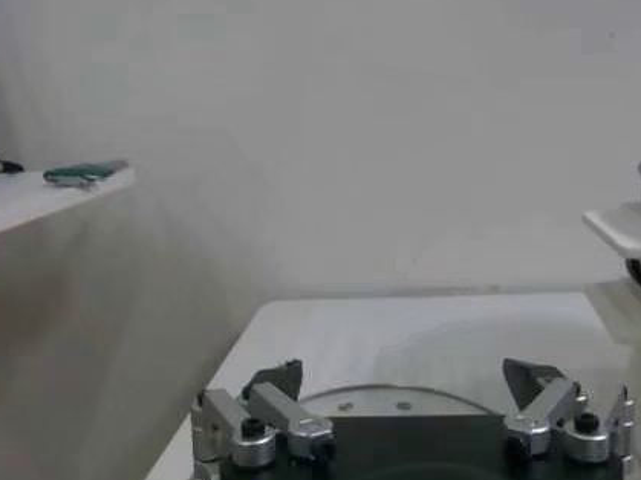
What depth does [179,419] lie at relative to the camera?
840 millimetres

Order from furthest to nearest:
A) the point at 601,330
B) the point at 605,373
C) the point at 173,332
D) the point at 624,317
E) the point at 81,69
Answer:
the point at 173,332 > the point at 81,69 > the point at 601,330 > the point at 605,373 > the point at 624,317

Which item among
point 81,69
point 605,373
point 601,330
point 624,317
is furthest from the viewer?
point 81,69

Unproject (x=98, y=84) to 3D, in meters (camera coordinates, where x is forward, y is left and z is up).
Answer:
(0.714, 0.295, 0.208)

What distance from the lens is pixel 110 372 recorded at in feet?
2.759

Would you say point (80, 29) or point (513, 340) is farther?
point (80, 29)

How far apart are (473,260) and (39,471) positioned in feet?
2.779

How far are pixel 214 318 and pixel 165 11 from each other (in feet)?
1.391

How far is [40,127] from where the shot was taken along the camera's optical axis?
750 millimetres

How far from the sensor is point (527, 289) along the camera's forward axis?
662 millimetres

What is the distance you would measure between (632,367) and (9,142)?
0.827 metres

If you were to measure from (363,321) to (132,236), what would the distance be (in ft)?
1.208

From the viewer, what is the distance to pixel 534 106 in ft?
1.957

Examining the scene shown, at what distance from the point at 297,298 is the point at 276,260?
64 millimetres

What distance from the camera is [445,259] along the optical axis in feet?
2.216

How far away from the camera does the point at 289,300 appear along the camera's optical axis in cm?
74.2

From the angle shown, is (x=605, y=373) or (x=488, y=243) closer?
(x=605, y=373)

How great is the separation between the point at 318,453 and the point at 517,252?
22.17 inches

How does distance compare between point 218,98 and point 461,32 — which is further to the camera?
point 218,98

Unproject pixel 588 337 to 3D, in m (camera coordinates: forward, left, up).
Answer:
(0.530, -0.300, -0.109)

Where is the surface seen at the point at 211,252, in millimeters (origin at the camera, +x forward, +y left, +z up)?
(747, 154, -19)

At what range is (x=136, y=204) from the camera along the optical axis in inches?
29.51

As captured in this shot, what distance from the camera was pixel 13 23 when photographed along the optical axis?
0.717 metres
